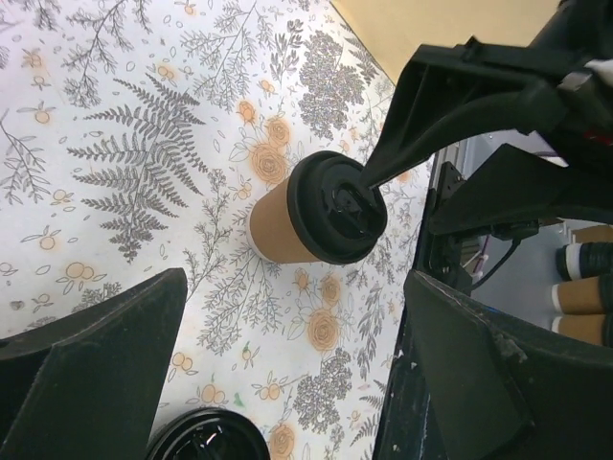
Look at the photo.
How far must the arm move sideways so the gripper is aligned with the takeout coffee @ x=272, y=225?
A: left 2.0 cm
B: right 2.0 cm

A: left 2.0 cm

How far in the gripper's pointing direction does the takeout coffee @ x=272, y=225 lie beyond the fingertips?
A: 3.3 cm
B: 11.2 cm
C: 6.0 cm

B: 11.2 cm

